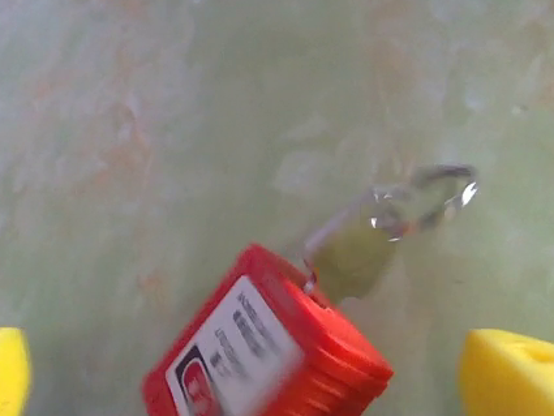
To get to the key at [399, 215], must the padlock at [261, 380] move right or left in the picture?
right
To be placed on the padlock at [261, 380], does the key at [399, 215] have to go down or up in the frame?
down
